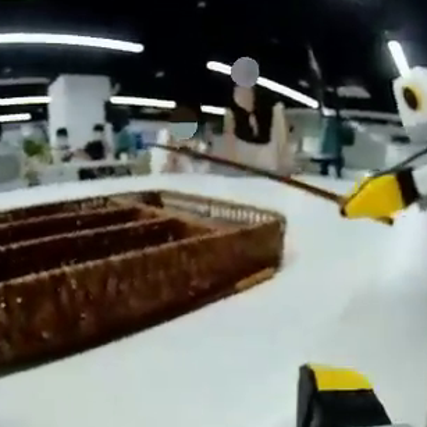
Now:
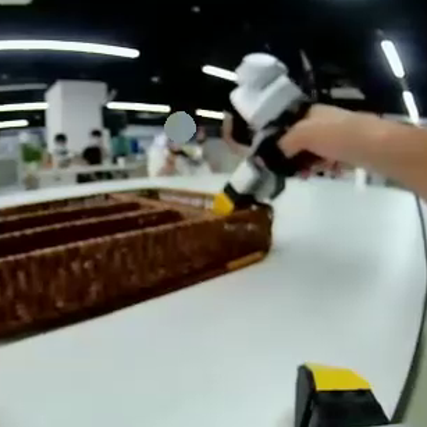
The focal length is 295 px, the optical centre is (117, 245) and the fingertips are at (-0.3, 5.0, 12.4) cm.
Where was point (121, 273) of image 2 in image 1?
[117, 300]
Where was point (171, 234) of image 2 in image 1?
[174, 253]
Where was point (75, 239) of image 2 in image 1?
[61, 263]
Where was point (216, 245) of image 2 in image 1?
[223, 263]
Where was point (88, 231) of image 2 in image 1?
[80, 247]
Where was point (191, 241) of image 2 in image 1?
[196, 260]
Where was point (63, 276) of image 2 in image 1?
[49, 305]
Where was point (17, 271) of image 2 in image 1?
out of view
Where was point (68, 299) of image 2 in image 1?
[57, 331]
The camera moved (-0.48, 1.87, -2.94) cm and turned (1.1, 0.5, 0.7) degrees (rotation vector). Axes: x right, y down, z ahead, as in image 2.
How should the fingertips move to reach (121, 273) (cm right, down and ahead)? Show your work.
Same point in image 1: (117, 300)
Lens distortion: small
Without the rotation = (117, 300) rotated by (-1.1, -0.5, -0.7) degrees = (115, 306)
Disparity in y = 306 - 273 = 33 px
Pixels from centre = 306 - 245 = 61 px
Depth = (focal length * move down - pixels from centre * move ahead) / disparity = (295 * 1.87 - 61 * (-2.94)) / 33 = (551.65 - (-179.34)) / 33 = 730.99 / 33 = 22.2 cm
Right of the camera = (x - centre x) * depth / focal length = (121 - 117) * 22.2 / 295 = 0.3 cm
Down from the camera = (y - centre y) * depth / focal length = (273 - 245) * 22.2 / 295 = 2.1 cm
From the fingertips = (right, down, depth) - fingertips = (0.3, 2.1, 22.2) - (-0.3, 5.0, 12.4) = (0.6, -2.9, 9.8) cm
Would the fingertips close on that exact spot? no
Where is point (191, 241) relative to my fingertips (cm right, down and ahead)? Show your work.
Same point in image 1: (196, 260)
Lens distortion: small
Without the rotation = (196, 260) rotated by (-1.1, -0.5, -0.7) degrees = (194, 265)
Disparity in y = 265 - 241 = 24 px
Pixels from centre = 265 - 245 = 20 px
Depth = (focal length * move down - pixels from centre * move ahead) / disparity = (295 * 1.87 - 20 * (-2.94)) / 24 = (551.65 - (-58.8)) / 24 = 610.45 / 24 = 25.4 cm
Right of the camera ≈ 6.6 cm
Down from the camera ≈ -0.4 cm
From the fingertips = (right, down, depth) - fingertips = (6.6, -0.4, 25.4) - (-0.3, 5.0, 12.4) = (6.9, -5.4, 13.0) cm
Would the fingertips close on that exact spot? no
